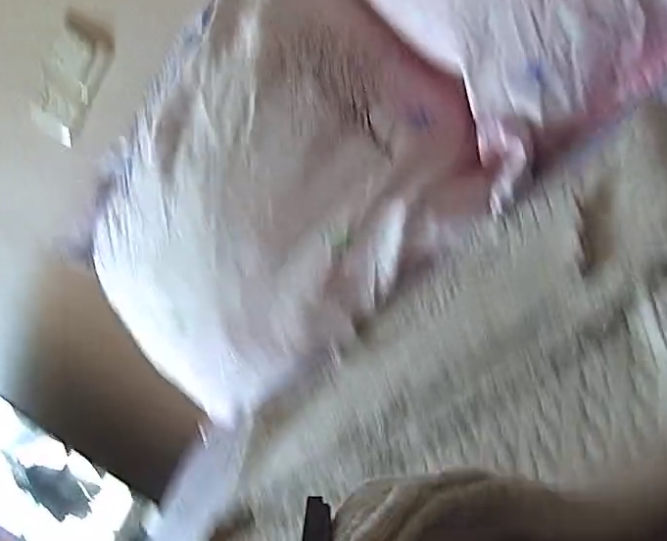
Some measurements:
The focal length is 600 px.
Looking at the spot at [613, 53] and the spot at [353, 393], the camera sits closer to the spot at [613, 53].
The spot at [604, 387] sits 0.244 m from the camera.
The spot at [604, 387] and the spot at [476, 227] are 0.263 m apart.
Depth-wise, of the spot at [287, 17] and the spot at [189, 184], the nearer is the spot at [287, 17].
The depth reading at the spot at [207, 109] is 0.538 m.
